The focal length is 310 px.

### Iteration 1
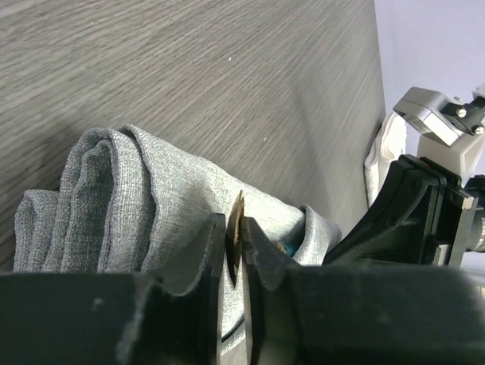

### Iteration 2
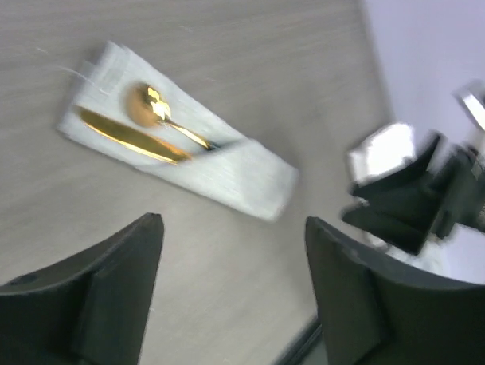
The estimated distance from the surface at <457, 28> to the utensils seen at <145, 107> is 22.5 inches.
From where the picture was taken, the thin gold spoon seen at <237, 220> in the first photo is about 5.0 inches away.
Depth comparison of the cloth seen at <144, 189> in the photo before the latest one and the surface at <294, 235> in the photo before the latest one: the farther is the surface at <294, 235> in the photo before the latest one.
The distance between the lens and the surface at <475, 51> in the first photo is 20.2 inches.
